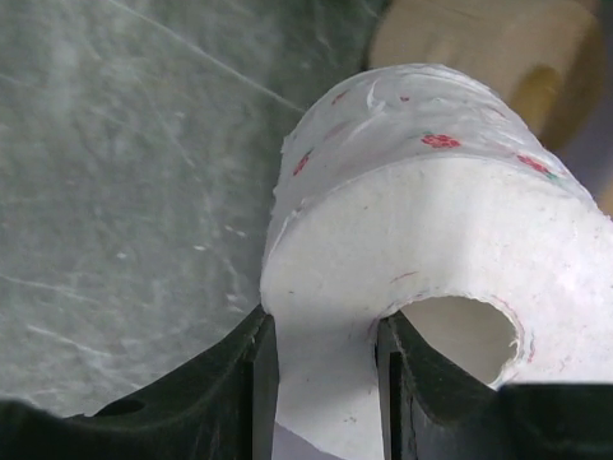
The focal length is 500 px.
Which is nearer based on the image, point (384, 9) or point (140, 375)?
point (384, 9)

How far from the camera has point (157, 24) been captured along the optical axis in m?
0.357

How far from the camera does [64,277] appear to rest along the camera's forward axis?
43.2 cm

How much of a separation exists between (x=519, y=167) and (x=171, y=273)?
40.7cm

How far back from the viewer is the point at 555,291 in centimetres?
12.2

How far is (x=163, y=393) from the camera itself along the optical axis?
7.7cm

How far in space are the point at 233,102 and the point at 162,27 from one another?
0.076m

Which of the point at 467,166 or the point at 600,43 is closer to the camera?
the point at 467,166

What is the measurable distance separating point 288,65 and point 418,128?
0.306 m

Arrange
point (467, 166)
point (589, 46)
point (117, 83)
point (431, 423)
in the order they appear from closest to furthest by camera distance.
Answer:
point (431, 423), point (467, 166), point (589, 46), point (117, 83)

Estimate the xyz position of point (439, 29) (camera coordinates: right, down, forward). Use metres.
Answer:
(0.080, -0.121, 0.299)

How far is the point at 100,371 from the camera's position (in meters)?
0.502

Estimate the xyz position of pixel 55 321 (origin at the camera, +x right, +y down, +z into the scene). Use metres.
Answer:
(-0.217, 0.080, 0.452)

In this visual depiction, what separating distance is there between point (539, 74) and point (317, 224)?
0.253m

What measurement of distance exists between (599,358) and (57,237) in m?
0.394

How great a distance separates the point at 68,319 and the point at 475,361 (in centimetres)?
40.5

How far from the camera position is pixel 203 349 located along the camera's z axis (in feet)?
1.787

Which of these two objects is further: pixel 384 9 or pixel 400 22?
pixel 384 9

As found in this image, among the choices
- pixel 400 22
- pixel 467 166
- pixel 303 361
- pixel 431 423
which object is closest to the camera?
pixel 431 423

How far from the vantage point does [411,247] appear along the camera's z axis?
4.69 inches

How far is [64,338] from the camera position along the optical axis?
1.524ft

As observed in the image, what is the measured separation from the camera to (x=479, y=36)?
0.275m

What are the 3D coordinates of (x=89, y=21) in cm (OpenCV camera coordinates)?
(-13.9, -13.5, 34.0)
